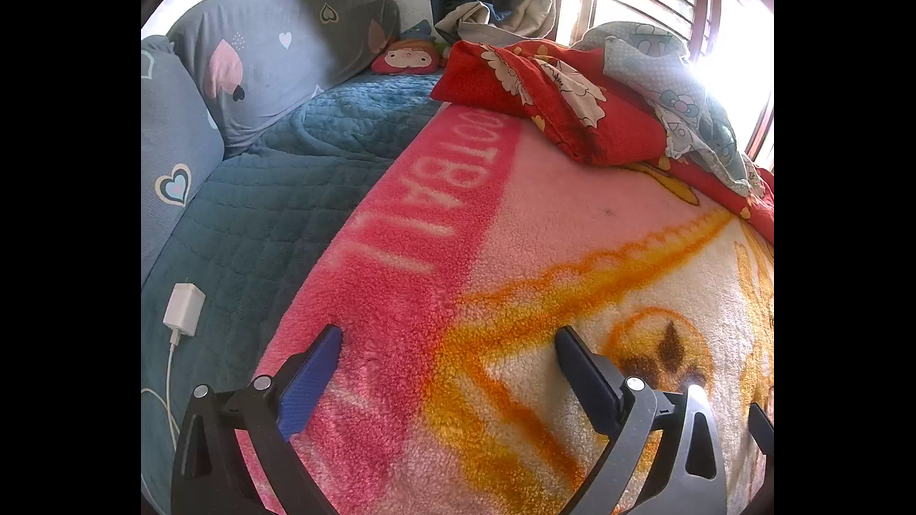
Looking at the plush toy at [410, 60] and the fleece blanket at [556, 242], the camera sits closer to the fleece blanket.
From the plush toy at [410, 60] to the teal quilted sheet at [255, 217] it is 27.6 inches.
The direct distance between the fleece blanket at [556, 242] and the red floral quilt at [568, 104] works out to 5.3 inches.
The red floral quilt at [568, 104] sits 6.9 inches from the camera.
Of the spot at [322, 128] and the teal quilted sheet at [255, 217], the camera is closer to the teal quilted sheet at [255, 217].
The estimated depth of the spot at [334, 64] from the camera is 21.6 inches.
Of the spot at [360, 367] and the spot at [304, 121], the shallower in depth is the spot at [360, 367].
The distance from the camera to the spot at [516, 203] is 6.0 inches.
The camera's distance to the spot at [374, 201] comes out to 6.0 inches.
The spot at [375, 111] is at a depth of 17.0 inches.
